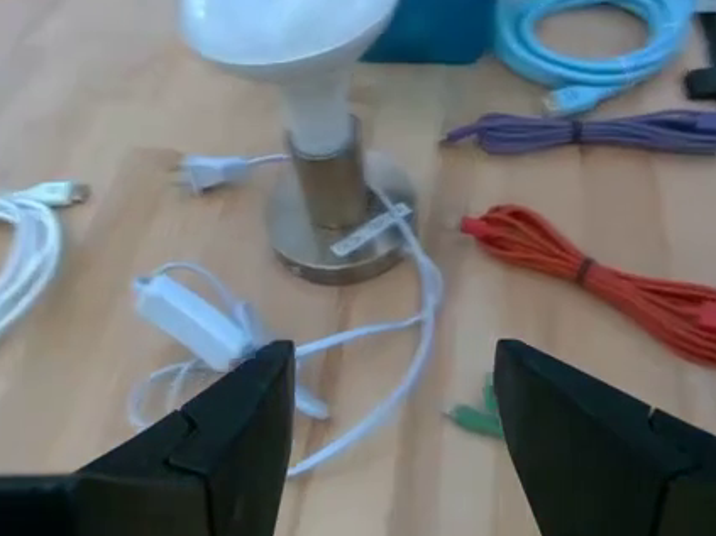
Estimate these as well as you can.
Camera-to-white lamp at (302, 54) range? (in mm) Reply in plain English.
That's 204 mm.
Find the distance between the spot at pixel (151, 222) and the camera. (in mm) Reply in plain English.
Its depth is about 376 mm.
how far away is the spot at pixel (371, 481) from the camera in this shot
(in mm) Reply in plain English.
About 270 mm.
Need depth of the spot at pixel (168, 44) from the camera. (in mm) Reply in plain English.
I'd say 492 mm.
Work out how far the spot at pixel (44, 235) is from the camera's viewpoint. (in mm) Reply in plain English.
365 mm from the camera.
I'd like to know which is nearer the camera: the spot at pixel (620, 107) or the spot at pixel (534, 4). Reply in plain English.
The spot at pixel (620, 107) is nearer the lens.
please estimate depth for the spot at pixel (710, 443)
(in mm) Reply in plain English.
67 mm from the camera.
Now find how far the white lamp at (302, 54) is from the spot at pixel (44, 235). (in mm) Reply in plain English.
258 mm or so.
